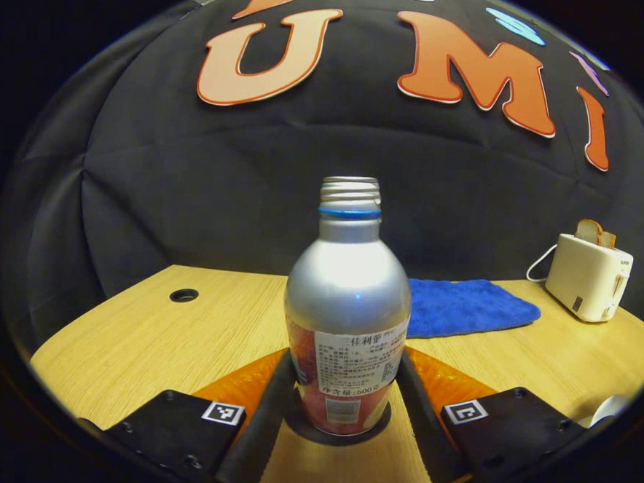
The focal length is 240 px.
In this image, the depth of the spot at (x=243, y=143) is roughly 14.0 in.
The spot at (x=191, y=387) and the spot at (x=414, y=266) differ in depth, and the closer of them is the spot at (x=191, y=387).
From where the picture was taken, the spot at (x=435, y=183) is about 13.7 in away.
